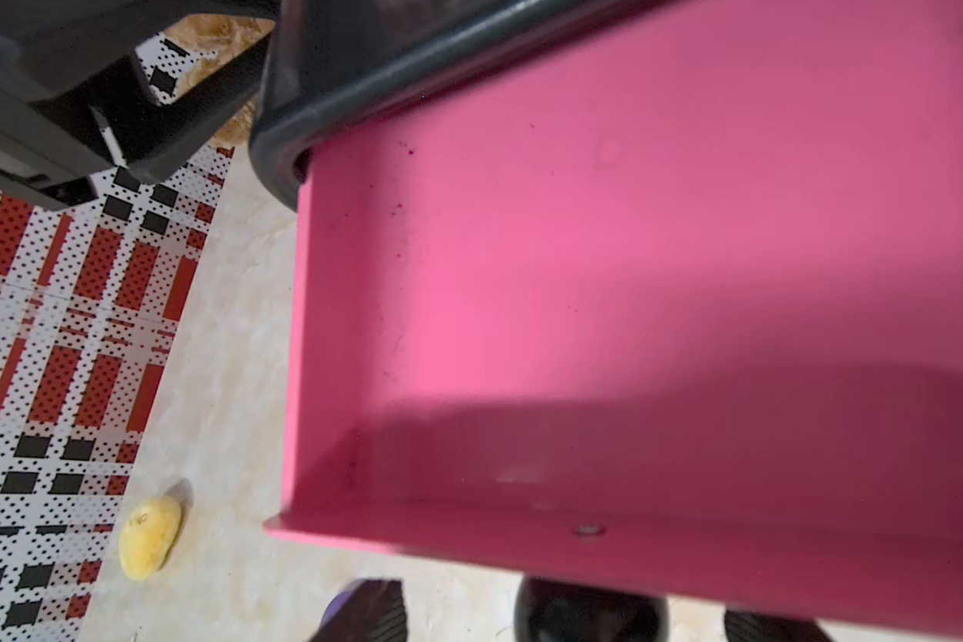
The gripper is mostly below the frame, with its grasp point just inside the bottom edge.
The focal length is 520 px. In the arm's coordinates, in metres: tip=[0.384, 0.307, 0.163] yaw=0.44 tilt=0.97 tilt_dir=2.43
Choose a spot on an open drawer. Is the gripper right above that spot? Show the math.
Open drawer: pixel (695, 269)
Where the gripper would land: (559, 618)
Gap right in the picture ≈ 0.029 m
Gap up in the picture ≈ 0.065 m
Picture right, in the arm's axes = (cos(yaw), sin(yaw)) = (cos(0.44), sin(0.44)) = (0.905, 0.426)
Picture up, in the arm's axes = (-sin(yaw), cos(yaw)) = (-0.426, 0.905)
Move = gap right · picture right + gap up · picture up = 0.029 · (0.905, 0.426) + 0.065 · (-0.426, 0.905) = (-0.001, 0.071) m
Target = tip + move = (0.384, 0.307) + (-0.001, 0.071) = (0.383, 0.378) m
Length of the move = √((-0.001)² + 0.071²) = 0.071 m
Lined up (within 0.02 m)? 0.071 ≥ 0.02, so no
